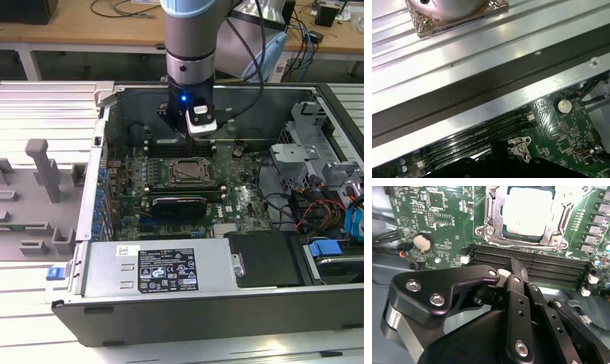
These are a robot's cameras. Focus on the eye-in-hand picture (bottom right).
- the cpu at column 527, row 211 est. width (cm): 4.8
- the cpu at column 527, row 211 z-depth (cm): 15.7
